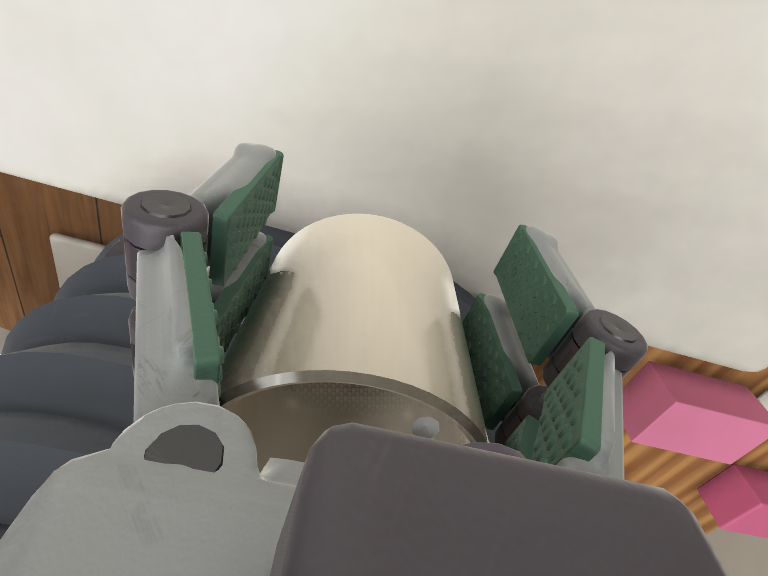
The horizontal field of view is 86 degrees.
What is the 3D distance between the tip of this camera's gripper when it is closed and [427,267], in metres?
0.02

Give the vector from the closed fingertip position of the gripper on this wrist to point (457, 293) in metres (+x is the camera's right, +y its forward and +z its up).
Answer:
(0.056, 0.178, -0.009)

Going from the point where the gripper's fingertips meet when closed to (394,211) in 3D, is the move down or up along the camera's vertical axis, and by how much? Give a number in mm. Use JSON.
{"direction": "up", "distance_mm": 47}

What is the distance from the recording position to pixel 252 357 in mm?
101

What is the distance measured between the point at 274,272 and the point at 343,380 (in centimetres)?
6.5

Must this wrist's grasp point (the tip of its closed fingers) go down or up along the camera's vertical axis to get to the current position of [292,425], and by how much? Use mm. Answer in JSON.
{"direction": "down", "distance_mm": 59}

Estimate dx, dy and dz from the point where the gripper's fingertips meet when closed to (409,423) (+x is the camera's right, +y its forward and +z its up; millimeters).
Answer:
(10, 28, -59)

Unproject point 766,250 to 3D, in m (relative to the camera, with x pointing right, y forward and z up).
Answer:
(0.270, 0.290, 0.026)

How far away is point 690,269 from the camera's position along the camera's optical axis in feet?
0.99

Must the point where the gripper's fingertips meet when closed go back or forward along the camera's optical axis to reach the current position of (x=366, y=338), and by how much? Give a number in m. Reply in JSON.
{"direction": "back", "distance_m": 0.036}

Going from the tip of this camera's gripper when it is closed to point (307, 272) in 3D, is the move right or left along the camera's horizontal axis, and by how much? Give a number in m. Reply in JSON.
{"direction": "left", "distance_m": 0.023}

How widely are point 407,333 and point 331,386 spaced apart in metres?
0.09

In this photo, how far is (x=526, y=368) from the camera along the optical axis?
126 mm

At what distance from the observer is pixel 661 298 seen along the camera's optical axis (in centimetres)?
31.8

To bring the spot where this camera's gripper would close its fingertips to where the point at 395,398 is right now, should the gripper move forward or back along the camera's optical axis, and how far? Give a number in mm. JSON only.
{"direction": "forward", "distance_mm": 41}

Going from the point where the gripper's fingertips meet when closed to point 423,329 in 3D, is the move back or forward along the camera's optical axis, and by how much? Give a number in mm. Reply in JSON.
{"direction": "back", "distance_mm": 25}

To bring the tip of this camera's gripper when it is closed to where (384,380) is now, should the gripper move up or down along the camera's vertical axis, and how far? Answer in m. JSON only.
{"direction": "down", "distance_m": 0.026}

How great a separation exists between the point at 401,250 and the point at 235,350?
0.06 m

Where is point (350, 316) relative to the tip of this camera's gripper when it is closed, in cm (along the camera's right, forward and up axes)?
(-0.8, -3.0, -1.3)

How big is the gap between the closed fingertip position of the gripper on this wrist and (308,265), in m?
0.02
